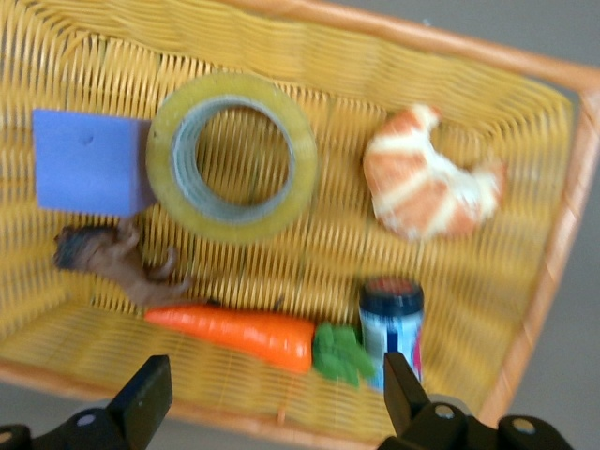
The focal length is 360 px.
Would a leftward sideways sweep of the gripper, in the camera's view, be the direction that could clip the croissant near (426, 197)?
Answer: No.
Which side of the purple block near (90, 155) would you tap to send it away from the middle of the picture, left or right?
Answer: Right.
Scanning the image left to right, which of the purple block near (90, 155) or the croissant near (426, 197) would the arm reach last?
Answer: The croissant.
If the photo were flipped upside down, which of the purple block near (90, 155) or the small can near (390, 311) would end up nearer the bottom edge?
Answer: The purple block.
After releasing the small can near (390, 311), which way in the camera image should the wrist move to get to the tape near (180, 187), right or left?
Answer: Left.
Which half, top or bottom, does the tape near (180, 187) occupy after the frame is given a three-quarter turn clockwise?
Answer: Bottom.
